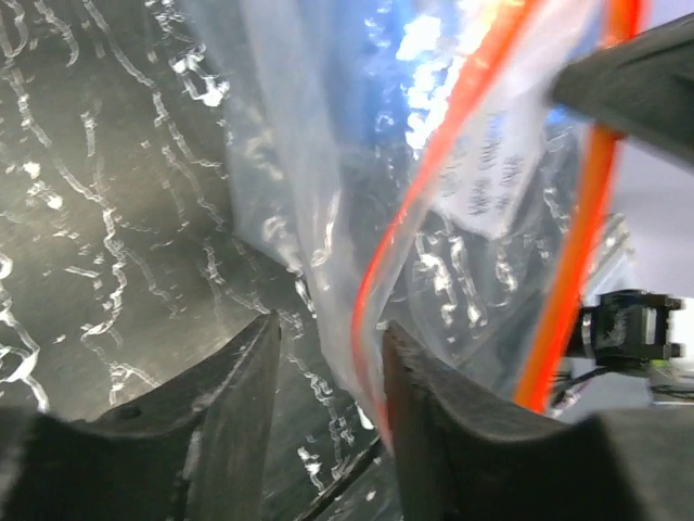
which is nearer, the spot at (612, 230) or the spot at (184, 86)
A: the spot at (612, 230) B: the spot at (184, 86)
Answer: B
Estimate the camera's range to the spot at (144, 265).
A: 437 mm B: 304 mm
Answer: B
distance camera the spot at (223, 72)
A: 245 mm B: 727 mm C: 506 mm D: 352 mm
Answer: D
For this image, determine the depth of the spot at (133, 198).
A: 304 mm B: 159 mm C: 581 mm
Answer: A
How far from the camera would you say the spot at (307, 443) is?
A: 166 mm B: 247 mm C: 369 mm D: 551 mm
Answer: C
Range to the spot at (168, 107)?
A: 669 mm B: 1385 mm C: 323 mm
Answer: C
